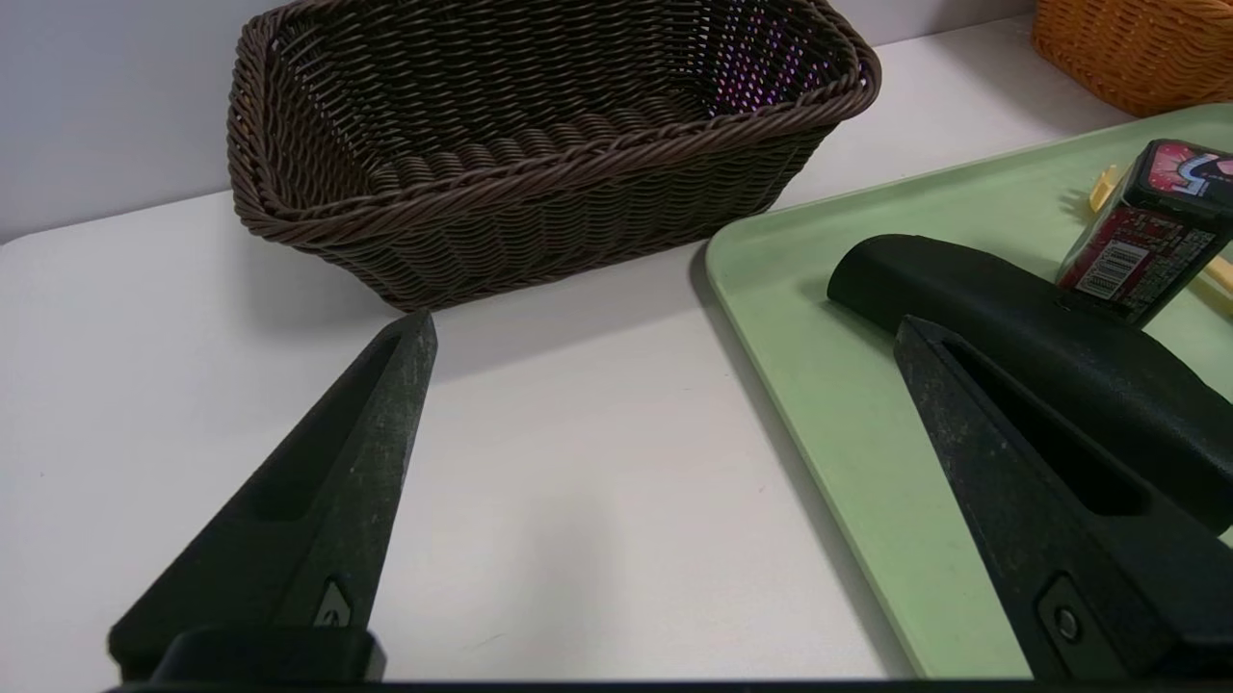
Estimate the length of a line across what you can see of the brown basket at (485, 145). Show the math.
Physical span: about 27.2 cm
Opposite edges: (228, 154), (809, 154)
Apparent span = 809 - 228 = 581 px
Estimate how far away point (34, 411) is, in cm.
32.1
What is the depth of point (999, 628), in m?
0.230
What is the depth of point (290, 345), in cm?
33.8
